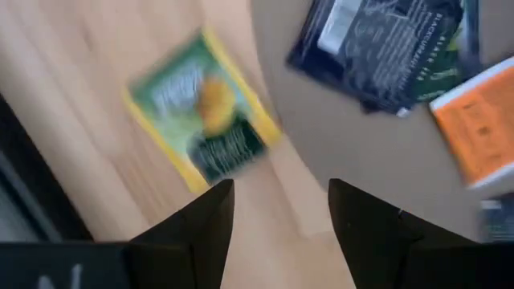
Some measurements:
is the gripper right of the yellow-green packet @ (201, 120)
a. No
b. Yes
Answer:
b. Yes
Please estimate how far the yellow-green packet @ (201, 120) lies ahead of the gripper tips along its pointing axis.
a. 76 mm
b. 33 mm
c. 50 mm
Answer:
c. 50 mm
